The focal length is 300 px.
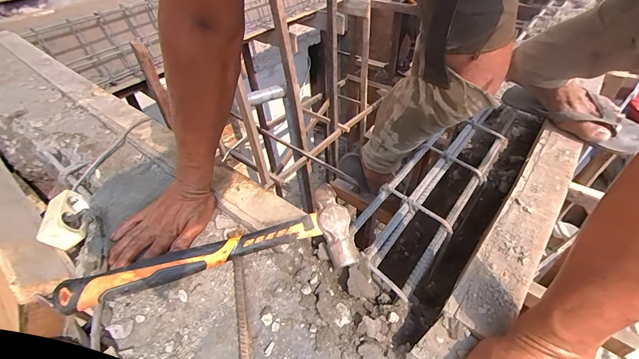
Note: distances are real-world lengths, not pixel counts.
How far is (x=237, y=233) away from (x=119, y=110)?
51.0cm

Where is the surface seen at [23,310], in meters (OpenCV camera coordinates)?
(-0.436, 0.193, 0.435)

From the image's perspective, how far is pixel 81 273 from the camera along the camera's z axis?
42.8 centimetres

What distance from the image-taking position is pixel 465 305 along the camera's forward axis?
34.3cm

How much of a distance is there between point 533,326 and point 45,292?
2.081 ft

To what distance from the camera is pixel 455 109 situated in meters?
0.447

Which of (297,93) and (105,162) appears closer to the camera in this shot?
(105,162)

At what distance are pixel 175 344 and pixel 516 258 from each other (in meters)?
0.432

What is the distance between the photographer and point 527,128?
66.8cm

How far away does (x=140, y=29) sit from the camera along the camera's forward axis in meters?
1.754

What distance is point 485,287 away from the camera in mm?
356

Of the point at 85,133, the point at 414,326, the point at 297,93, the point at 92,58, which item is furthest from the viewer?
the point at 297,93

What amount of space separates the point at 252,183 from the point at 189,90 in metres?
0.203

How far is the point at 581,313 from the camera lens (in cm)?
24.2

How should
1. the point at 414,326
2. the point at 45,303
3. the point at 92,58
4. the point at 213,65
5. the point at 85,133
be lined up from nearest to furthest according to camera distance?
the point at 213,65 < the point at 414,326 < the point at 45,303 < the point at 85,133 < the point at 92,58

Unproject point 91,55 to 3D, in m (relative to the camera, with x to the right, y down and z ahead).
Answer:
(-1.271, -0.690, 1.648)

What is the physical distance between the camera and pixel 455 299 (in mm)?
350

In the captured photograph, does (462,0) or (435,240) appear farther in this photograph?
(435,240)

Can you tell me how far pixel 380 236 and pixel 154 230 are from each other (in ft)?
1.129

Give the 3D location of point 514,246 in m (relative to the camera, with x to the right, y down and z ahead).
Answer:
(0.260, 0.089, 0.393)

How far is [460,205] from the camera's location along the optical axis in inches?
20.49

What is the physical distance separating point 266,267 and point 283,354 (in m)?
0.110

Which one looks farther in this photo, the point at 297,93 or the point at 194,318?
the point at 297,93
